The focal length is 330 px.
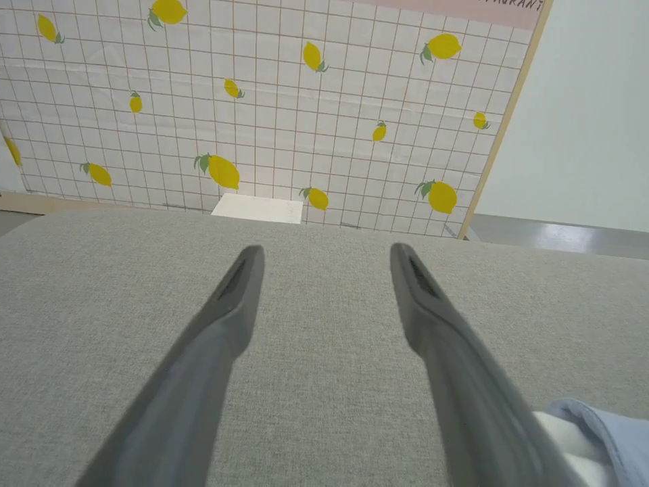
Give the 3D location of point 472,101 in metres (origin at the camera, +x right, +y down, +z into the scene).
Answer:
(0.348, -0.334, 0.769)

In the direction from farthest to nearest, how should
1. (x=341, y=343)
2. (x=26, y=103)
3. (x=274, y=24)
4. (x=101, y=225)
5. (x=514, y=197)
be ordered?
1. (x=514, y=197)
2. (x=26, y=103)
3. (x=274, y=24)
4. (x=101, y=225)
5. (x=341, y=343)

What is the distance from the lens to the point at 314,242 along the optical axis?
369 millimetres

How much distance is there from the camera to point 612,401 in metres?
0.229

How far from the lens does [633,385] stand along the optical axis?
0.243 m

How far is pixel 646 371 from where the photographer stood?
25.5 cm

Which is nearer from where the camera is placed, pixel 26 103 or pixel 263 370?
pixel 263 370

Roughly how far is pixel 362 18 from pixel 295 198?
0.452m

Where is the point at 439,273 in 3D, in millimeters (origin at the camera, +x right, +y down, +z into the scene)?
(116, 30, 338)

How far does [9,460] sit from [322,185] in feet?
2.610

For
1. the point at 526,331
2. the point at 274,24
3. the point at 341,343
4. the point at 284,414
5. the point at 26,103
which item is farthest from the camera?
the point at 26,103

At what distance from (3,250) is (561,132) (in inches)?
50.15

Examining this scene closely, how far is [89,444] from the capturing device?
17.1 centimetres

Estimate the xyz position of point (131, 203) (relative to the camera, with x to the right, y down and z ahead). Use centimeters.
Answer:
(-55.9, -11.5, 92.6)

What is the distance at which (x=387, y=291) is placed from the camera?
301mm

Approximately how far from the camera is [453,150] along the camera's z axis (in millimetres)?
833

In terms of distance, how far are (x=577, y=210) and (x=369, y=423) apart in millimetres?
1266

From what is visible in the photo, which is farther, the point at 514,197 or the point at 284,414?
the point at 514,197

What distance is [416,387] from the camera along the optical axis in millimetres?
222

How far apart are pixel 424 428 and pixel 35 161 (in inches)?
44.48

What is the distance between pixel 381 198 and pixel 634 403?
0.723 m

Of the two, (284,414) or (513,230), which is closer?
(284,414)

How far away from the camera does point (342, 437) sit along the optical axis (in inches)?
7.50
